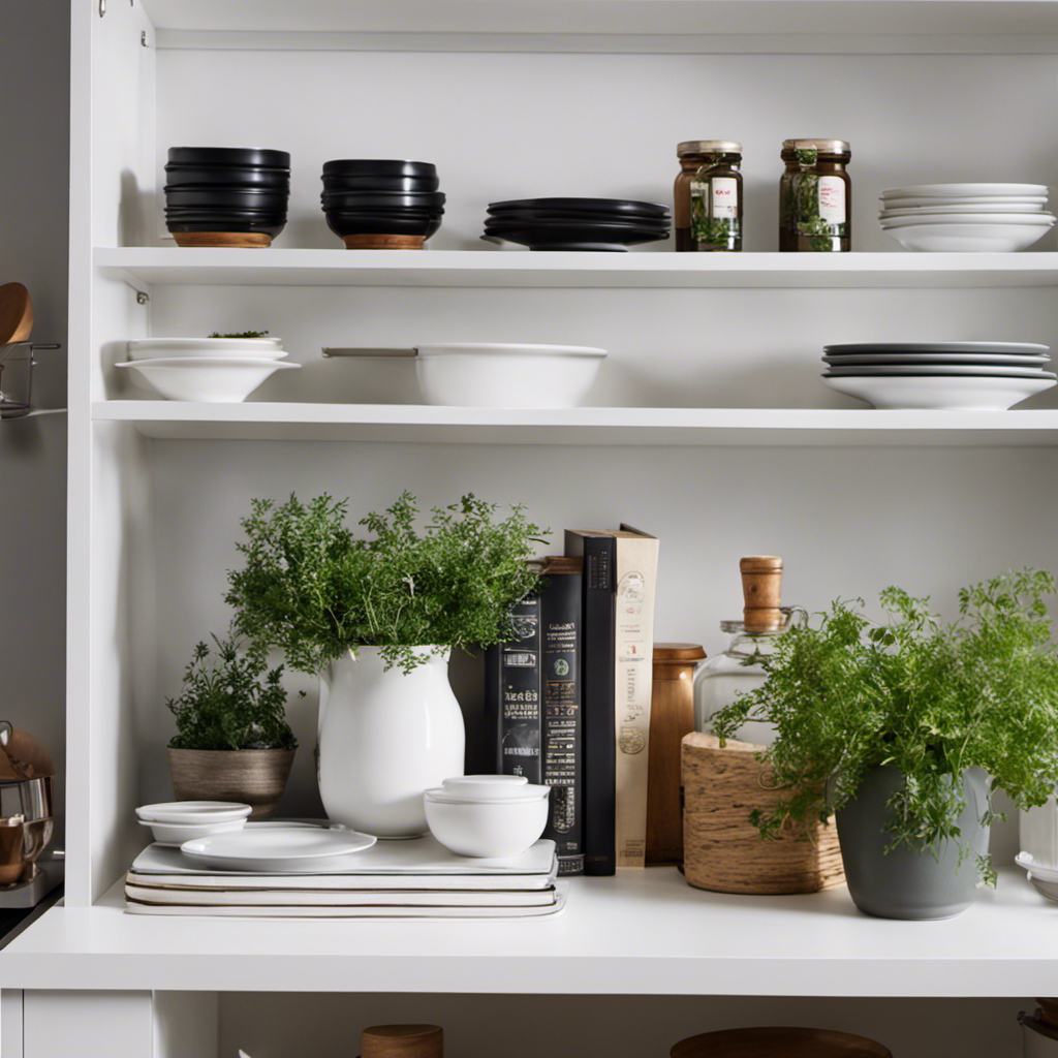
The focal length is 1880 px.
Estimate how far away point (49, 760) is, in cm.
218.5
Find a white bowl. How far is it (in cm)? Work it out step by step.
Position in the image: (507, 375)
Endpoints: (417, 375), (598, 372)
Size in the image = √((598 − 417)² + (375 − 372)²) = 181 px
Real size ≈ 19.4 cm
Depth = focal length × real size / size in the image = 1880 × 19.4 / 181 = 201.5 cm
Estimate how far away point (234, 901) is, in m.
1.893
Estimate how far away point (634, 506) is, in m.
2.252
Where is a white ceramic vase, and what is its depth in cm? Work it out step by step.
Position in the image: (385, 742)
Endpoints: (377, 835), (414, 649)
Size in the image = √((414 − 377)² + (835 − 649)²) = 190 px
Real size ≈ 20.5 cm
Depth = focal length × real size / size in the image = 1880 × 20.5 / 190 = 202.8 cm
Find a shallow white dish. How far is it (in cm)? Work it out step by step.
Position in the image: (275, 847)
Endpoints: (182, 851), (375, 841)
Size in the image = √((375 − 182)² + (851 − 841)²) = 193 px
Real size ≈ 19.9 cm
Depth = focal length × real size / size in the image = 1880 × 19.9 / 193 = 193.8 cm
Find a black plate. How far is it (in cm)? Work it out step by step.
Position in the image: (582, 205)
Endpoints: (489, 205), (668, 211)
Size in the image = √((668 − 489)² + (211 − 205)²) = 179 px
Real size ≈ 19.7 cm
Depth = focal length × real size / size in the image = 1880 × 19.7 / 179 = 206.9 cm
